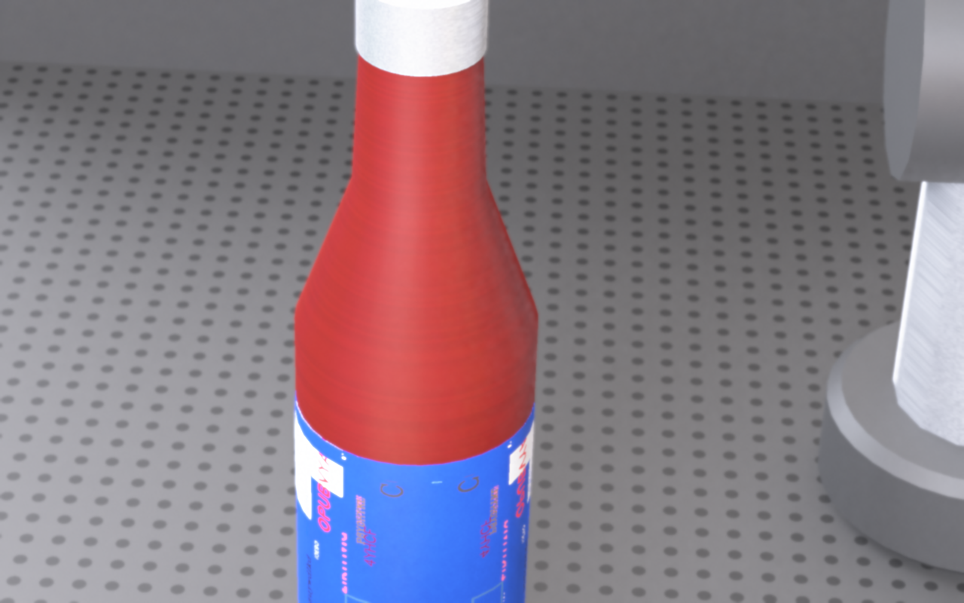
**Question:** Find the distance between the spot at <317, 564> and the camera. Answer in cm. Reply in plain English.
**Answer:** The camera is 65.0 centimetres from the spot at <317, 564>.

**Question:** Find the distance between the spot at <424, 360> and the camera. Answer in cm. Reply in plain English.
**Answer:** The camera is 60.2 centimetres from the spot at <424, 360>.

**Question:** Find the distance between the spot at <843, 374> and the camera. Answer in cm. Reply in plain English.
**Answer:** The camera is 78.8 centimetres from the spot at <843, 374>.

